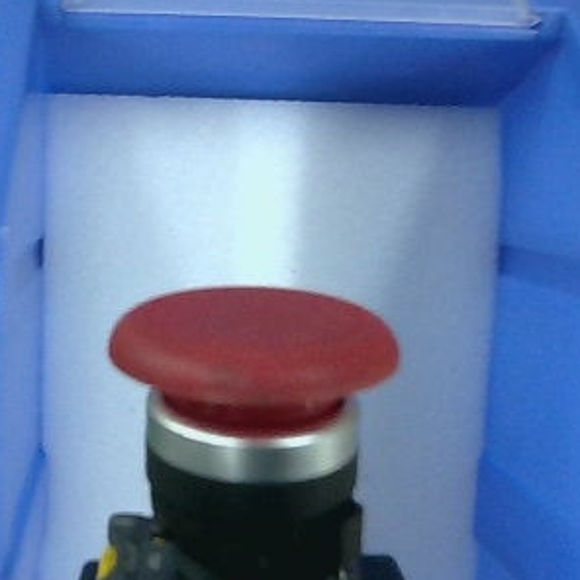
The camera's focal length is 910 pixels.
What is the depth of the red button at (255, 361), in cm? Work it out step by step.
Actual span ≈ 4.0 cm
Endpoints: (114, 361), (396, 361)
Apparent span = 396 - 114 = 282 px
Depth = focal length × actual span / apparent span = 910 × 4.0 / 282 = 12.9 cm
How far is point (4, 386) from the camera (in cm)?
24.8
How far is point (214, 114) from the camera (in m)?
0.338
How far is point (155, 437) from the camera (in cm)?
12.9
